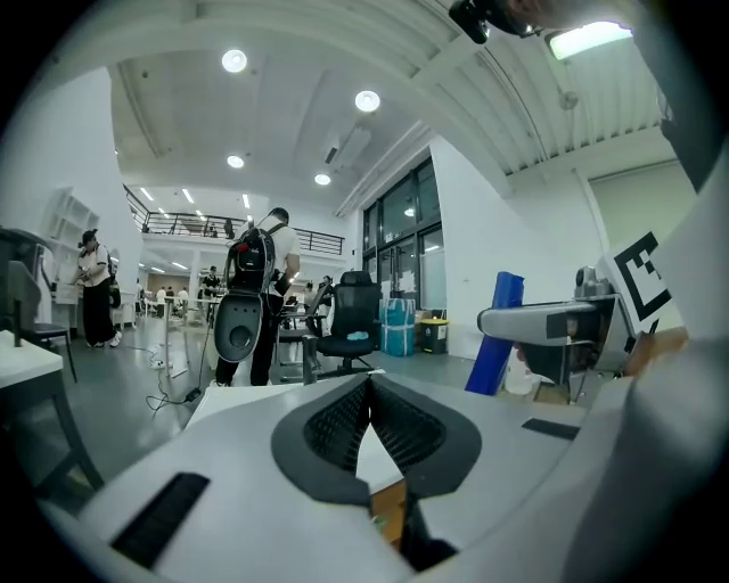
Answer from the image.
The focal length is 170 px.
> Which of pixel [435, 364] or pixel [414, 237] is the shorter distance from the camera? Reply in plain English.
Pretty sure it's pixel [435, 364].
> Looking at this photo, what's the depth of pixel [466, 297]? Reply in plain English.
Close to 2.48 metres.
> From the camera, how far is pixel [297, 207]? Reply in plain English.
Depth: 5.84 metres.
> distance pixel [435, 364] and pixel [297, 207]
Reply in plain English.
Estimated: 6.55 metres.
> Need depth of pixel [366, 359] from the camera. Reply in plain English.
2.27 metres from the camera.
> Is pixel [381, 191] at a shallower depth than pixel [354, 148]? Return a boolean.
false
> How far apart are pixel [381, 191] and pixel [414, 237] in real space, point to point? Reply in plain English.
Around 2.22 metres.
